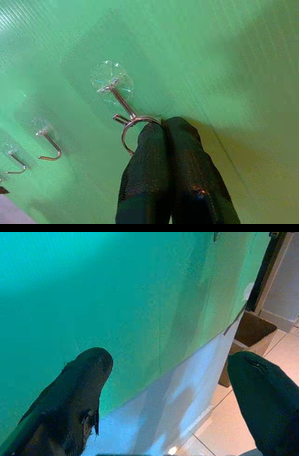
### how much behind the spot at (203, 58) is the spot at (70, 136)
(A) 7.1 centimeters
(B) 4.2 centimeters
(A)

### How much larger is the depth of the spot at (106, 167) than that of the spot at (233, 131)?
(A) 2.0 centimeters
(B) 6.3 centimeters
(C) 2.9 centimeters
(D) 4.3 centimeters
(B)

### Is the spot at (177, 215) more in the foreground than the spot at (112, 158)?
(A) No
(B) Yes
(B)

### Tell me the distance between the camera and the spot at (239, 187).
(A) 11.0 centimeters
(B) 5.1 centimeters
(A)

### How far is the spot at (177, 215) away from the spot at (203, 58)?
(A) 5.9 centimeters
(B) 8.7 centimeters
(A)

